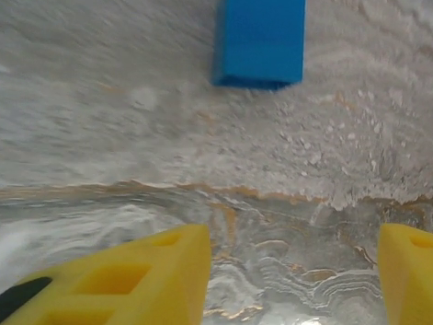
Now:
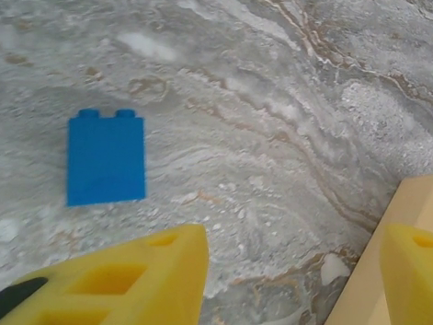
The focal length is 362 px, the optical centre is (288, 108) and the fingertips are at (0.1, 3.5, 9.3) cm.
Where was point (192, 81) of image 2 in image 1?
out of view
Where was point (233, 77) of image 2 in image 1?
out of view
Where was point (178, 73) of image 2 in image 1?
out of view
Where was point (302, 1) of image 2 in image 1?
out of view
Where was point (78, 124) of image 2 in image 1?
out of view
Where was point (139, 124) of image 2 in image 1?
out of view
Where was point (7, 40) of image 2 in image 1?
out of view
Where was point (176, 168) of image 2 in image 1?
[316, 64]
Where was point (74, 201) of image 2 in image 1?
[230, 70]
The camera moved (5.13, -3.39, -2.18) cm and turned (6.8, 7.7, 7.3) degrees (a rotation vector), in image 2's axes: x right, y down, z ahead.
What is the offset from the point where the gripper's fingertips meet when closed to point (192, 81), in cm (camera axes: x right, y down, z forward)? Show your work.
Same point in image 1: out of view, so can't triangulate
Estimated depth ≈ 21.9 cm
Right of the camera = (x − centre x) × depth / focal length = (192 − 288) × 21.9 / 362 = -5.8 cm
Down from the camera = (y − centre y) × depth / focal length = (81 − 108) × 21.9 / 362 = -1.6 cm
From the fingertips = (right, down, depth) − fingertips = (-5.8, -1.6, 21.9) − (0.1, 3.5, 9.3) = (-5.9, -5.1, 12.6) cm
Between the fingers? no
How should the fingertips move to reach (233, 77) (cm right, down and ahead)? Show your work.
Same point in image 1: out of view, so can't triangulate
Estimated depth ≈ 23.2 cm
Right of the camera = (x − centre x) × depth / focal length = (233 − 288) × 23.2 / 362 = -3.5 cm
Down from the camera = (y − centre y) × depth / focal length = (77 − 108) × 23.2 / 362 = -2.0 cm
From the fingertips = (right, down, depth) − fingertips = (-3.5, -2.0, 23.2) − (0.1, 3.5, 9.3) = (-3.6, -5.5, 13.9) cm
Between the fingers? no
